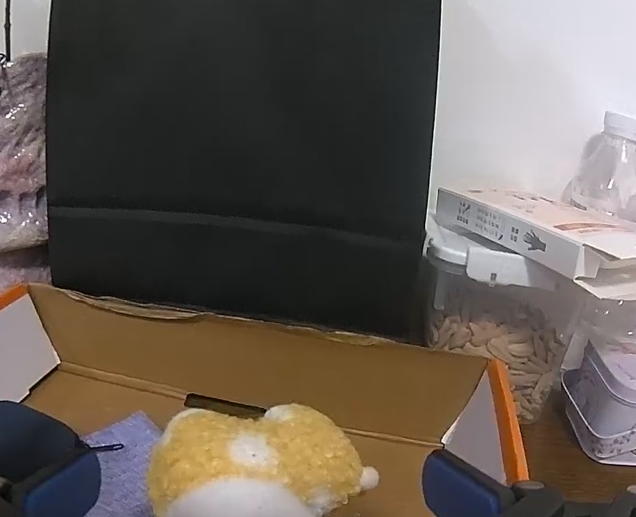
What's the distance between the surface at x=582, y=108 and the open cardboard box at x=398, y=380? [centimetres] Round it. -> Roughly 26 centimetres.
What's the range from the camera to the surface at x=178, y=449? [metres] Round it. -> Roughly 0.19 metres.
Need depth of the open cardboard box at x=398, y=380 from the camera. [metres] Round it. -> Roughly 0.29 metres.
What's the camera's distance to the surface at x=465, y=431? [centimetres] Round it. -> Roughly 27 centimetres.
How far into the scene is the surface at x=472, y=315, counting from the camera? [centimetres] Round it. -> Roughly 31 centimetres.
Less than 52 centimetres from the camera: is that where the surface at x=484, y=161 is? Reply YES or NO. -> YES.
